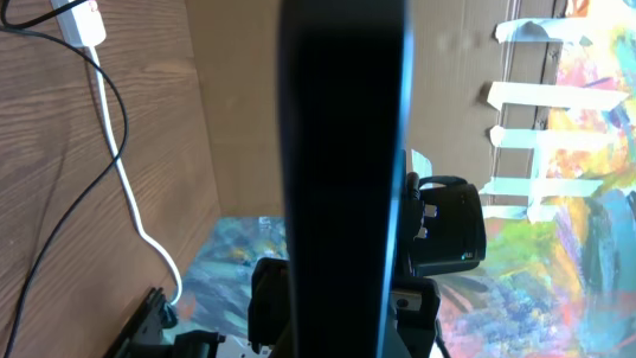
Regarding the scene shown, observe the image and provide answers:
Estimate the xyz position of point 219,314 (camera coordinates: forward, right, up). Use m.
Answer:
(1.214, -0.310, -0.429)

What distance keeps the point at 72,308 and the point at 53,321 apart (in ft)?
0.10

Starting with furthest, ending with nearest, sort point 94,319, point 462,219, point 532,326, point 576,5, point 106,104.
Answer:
1. point 532,326
2. point 576,5
3. point 106,104
4. point 94,319
5. point 462,219

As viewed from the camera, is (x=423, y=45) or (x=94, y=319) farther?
(x=423, y=45)

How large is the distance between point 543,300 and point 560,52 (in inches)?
28.83

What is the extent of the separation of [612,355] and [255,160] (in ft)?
4.24

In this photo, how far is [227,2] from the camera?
884 millimetres

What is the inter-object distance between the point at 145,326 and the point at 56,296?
178mm

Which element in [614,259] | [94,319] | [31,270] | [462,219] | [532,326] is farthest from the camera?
[532,326]

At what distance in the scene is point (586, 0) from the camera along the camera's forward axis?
839 mm

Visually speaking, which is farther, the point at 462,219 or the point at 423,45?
the point at 423,45

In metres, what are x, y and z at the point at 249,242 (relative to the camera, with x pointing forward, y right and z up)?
(1.124, -0.199, -0.185)

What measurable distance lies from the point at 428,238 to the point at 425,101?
29.54 inches

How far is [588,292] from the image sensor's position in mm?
1128

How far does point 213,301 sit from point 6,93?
2.997ft

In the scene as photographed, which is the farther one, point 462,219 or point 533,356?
point 533,356

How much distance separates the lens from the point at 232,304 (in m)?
1.20

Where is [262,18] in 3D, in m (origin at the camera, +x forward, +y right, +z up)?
(0.892, -0.127, 0.368)

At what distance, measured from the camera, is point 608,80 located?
2.956ft

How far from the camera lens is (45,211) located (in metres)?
0.46

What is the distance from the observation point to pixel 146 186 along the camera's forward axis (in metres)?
0.68

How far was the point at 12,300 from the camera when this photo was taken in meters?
0.41

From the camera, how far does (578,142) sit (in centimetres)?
96.3
